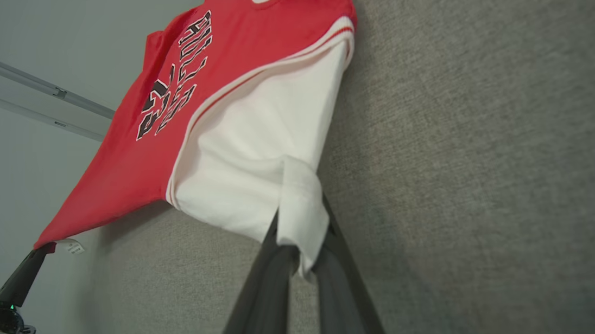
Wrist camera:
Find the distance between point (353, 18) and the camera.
~13.2 cm
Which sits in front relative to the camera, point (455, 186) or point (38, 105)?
Point (455, 186)
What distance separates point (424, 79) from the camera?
~10.9 cm
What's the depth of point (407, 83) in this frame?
~11.3 cm
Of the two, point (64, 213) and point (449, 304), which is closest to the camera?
Point (449, 304)
